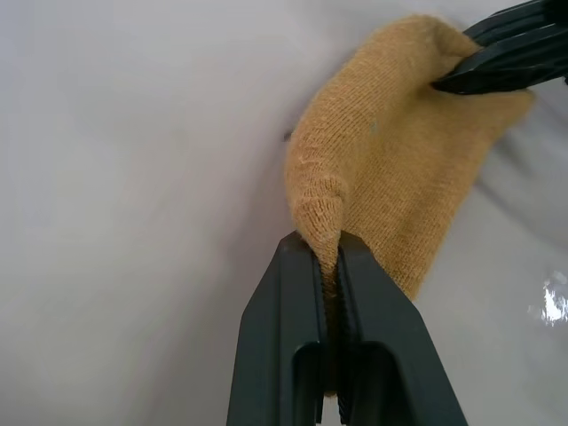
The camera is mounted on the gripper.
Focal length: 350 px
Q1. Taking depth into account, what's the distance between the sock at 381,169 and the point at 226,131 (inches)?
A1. 2.2 inches

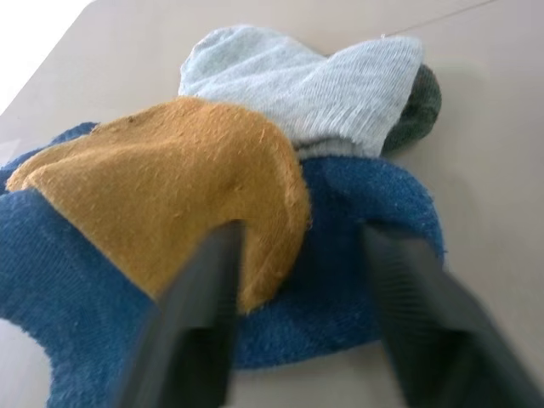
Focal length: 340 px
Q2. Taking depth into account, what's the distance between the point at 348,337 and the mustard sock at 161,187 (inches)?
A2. 3.1 inches

